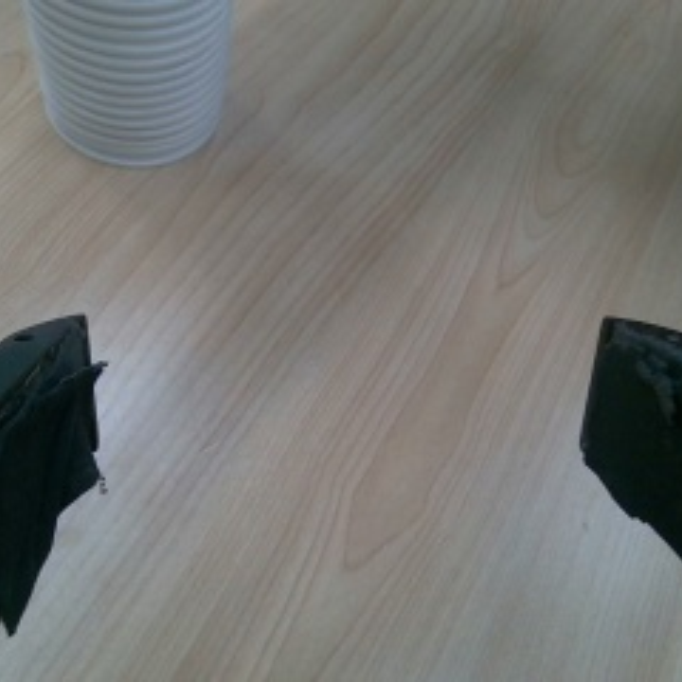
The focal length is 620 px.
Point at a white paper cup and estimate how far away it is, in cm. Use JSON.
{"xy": [129, 52], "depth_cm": 19.5}
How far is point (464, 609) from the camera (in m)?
0.189
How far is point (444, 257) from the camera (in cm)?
24.8
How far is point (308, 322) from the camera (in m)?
0.224
